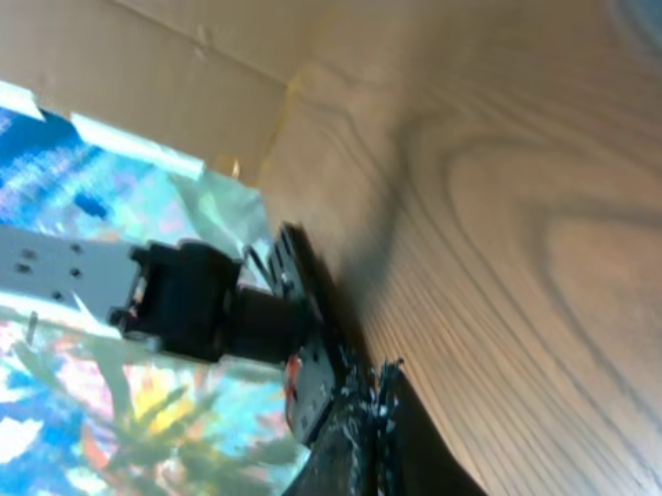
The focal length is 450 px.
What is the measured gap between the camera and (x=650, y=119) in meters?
0.190

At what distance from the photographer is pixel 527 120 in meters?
0.262

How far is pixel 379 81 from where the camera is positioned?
1.617 ft

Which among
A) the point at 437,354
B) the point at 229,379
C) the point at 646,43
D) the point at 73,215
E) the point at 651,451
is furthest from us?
the point at 229,379

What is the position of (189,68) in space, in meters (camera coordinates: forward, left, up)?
(0.834, 0.257, 0.330)

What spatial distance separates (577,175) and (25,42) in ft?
2.930

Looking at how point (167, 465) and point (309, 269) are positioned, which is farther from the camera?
point (167, 465)

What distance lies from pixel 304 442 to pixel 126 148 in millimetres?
733

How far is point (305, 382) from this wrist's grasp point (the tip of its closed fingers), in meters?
0.271

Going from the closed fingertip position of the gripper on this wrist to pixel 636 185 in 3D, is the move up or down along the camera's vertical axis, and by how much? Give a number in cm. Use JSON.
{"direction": "up", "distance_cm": 6.2}

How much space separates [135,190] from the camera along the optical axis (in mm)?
916

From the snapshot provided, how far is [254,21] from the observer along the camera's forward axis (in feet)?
2.686

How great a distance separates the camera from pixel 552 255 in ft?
0.711

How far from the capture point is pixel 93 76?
0.809 meters

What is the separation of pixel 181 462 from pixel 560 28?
52.72 inches

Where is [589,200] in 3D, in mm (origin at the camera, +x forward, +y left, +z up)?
(206, -124, 23)

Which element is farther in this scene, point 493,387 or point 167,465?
point 167,465

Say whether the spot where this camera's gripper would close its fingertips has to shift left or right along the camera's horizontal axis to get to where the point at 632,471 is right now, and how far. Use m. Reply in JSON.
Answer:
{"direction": "right", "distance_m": 0.104}

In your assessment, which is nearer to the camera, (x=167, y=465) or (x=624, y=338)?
(x=624, y=338)

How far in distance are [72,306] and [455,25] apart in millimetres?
369

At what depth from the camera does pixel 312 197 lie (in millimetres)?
580

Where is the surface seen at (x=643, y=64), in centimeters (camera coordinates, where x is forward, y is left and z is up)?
(20.1, -14.9, 8.8)

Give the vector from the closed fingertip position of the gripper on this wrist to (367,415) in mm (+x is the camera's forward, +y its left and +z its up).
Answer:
(-17, 0, 5)

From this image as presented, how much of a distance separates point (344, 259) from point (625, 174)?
273mm

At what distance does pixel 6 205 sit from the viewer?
2.872 feet

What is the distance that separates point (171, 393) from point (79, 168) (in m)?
0.593

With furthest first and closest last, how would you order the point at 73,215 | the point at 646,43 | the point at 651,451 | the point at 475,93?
the point at 73,215 → the point at 475,93 → the point at 646,43 → the point at 651,451
